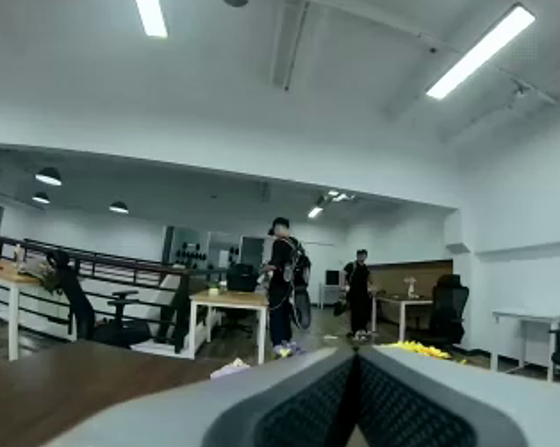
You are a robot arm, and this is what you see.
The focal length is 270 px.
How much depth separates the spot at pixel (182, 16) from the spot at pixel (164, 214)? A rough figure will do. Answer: The spot at pixel (164, 214) is farther from the camera than the spot at pixel (182, 16) by 3.0 m.
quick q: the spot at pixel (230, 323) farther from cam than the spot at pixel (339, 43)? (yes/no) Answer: Yes
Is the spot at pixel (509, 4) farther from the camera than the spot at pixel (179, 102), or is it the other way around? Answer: Of the spot at pixel (509, 4) and the spot at pixel (179, 102), the more distant from the viewpoint is the spot at pixel (179, 102).
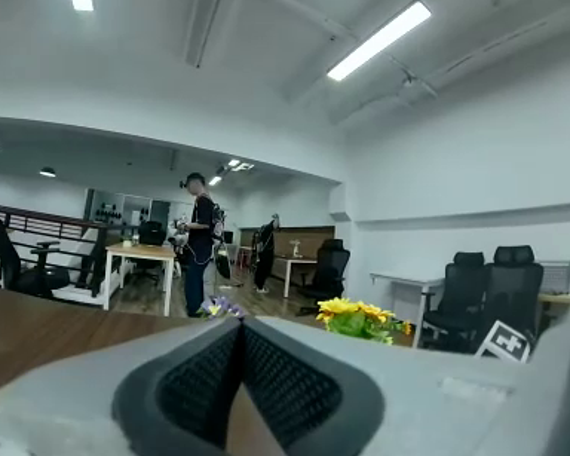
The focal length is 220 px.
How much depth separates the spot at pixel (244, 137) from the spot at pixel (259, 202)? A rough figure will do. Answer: The spot at pixel (259, 202) is farther from the camera than the spot at pixel (244, 137) by 2.8 m.
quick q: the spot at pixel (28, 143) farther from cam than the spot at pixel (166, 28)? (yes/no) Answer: Yes
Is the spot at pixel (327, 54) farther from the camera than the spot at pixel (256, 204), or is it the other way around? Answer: Of the spot at pixel (327, 54) and the spot at pixel (256, 204), the more distant from the viewpoint is the spot at pixel (256, 204).
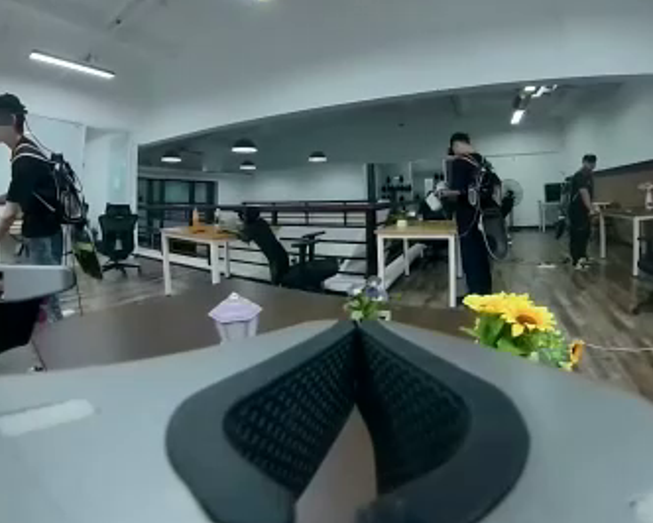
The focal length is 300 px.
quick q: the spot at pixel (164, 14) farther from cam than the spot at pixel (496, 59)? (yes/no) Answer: Yes
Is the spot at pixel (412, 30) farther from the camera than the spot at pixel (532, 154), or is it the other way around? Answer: Of the spot at pixel (412, 30) and the spot at pixel (532, 154), the more distant from the viewpoint is the spot at pixel (532, 154).
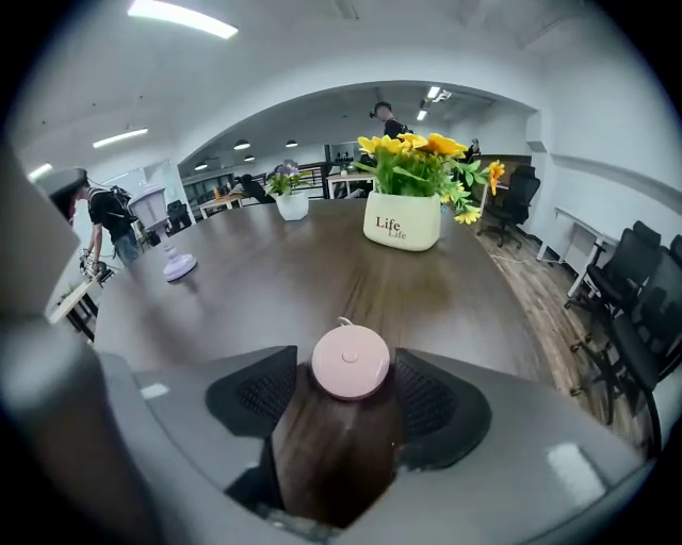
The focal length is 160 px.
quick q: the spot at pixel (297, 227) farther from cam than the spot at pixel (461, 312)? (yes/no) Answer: Yes
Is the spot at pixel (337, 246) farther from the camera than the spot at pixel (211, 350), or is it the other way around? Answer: Of the spot at pixel (337, 246) and the spot at pixel (211, 350), the more distant from the viewpoint is the spot at pixel (337, 246).
